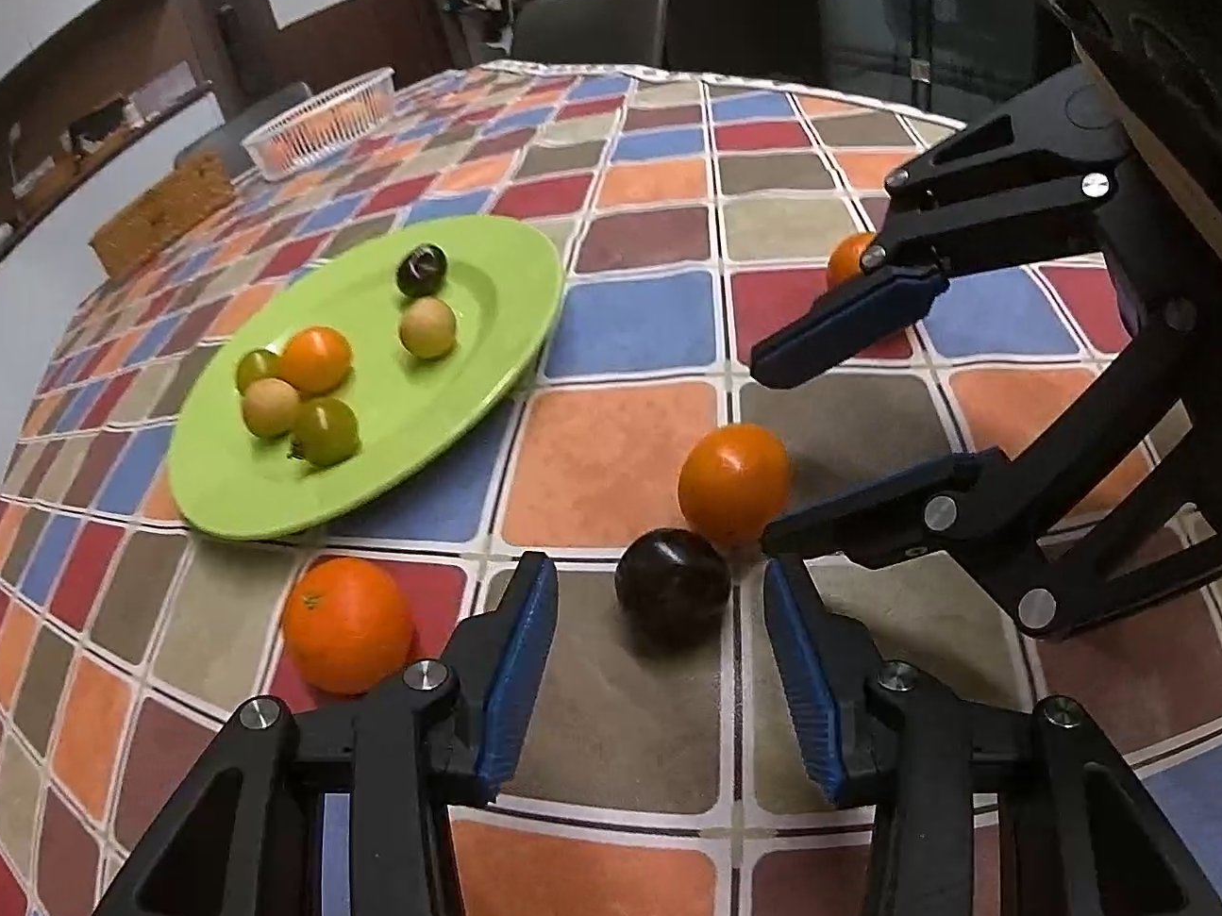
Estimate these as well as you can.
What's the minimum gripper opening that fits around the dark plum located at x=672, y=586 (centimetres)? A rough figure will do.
3
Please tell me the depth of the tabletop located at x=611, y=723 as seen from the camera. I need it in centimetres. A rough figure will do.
13
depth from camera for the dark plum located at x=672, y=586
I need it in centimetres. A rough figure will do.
14
